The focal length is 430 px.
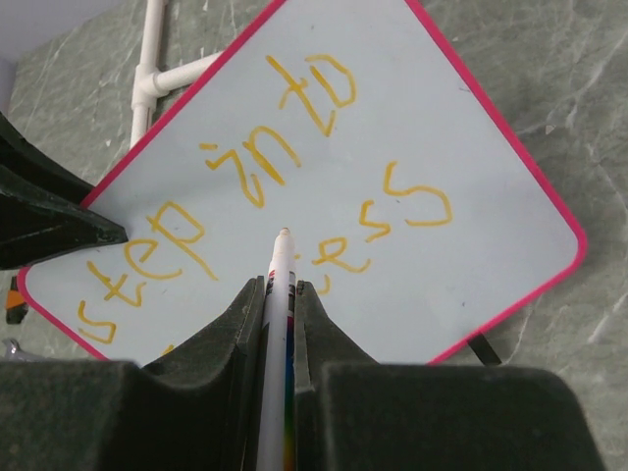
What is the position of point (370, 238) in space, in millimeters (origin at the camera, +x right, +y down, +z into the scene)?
(39, 2, 299)

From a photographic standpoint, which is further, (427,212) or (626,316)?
(626,316)

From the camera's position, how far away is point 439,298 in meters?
0.311

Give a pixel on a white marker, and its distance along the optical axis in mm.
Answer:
[277,270], 139 mm

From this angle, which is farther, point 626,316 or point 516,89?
point 516,89

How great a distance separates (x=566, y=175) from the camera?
0.358 m

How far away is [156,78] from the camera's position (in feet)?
1.912

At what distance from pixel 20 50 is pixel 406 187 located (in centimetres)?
92.7

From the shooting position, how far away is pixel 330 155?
281 mm

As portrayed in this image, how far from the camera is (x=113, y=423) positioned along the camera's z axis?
0.101 feet

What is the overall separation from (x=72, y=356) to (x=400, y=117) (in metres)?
0.554

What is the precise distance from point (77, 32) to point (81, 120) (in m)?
0.204

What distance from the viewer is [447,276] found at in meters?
0.304

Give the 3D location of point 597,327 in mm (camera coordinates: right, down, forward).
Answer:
(213, 69, 326)

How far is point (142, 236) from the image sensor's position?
0.306 m

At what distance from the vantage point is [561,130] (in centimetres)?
36.7

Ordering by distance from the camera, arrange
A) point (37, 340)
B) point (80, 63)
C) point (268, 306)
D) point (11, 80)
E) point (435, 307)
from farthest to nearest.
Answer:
point (11, 80) → point (80, 63) → point (37, 340) → point (435, 307) → point (268, 306)

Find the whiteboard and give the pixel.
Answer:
[483,137]

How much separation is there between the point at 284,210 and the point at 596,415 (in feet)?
0.888
